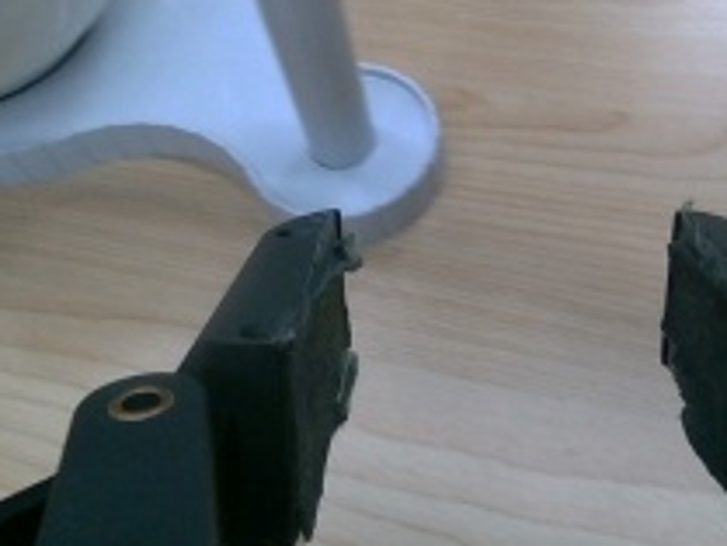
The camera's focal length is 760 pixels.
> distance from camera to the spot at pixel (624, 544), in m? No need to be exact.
The camera sees the spot at pixel (624, 544) at a depth of 0.17 m.
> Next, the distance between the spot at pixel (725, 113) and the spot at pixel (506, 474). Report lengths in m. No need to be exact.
The estimated distance from the spot at pixel (506, 474) to the spot at pixel (725, 113) is 0.13 m.
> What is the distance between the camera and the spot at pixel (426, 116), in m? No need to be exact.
In camera coordinates, the spot at pixel (426, 116) has a depth of 0.22 m.
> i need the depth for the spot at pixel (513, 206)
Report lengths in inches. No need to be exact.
The range from the camera to the spot at pixel (513, 206) is 9 in.
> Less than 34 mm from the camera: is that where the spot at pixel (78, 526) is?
no
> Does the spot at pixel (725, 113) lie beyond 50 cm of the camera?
no
